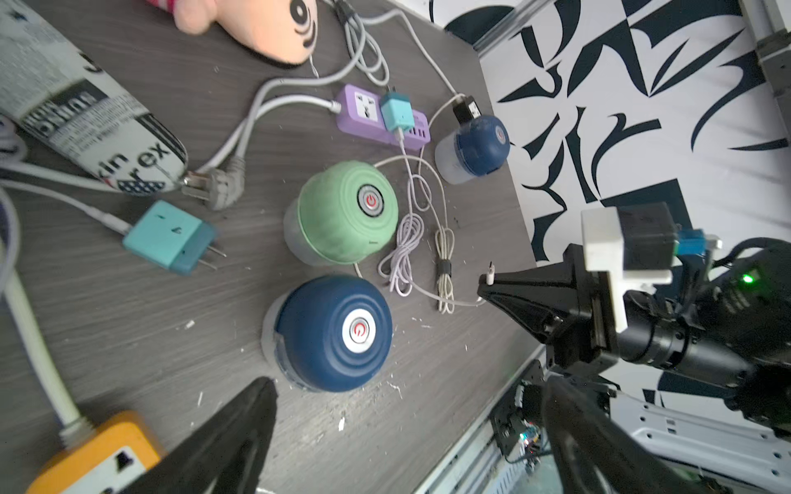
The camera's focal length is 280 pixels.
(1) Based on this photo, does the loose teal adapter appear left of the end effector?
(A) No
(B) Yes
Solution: B
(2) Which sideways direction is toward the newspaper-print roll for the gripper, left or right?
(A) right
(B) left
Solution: B
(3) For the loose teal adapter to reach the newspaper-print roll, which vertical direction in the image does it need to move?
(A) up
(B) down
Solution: A
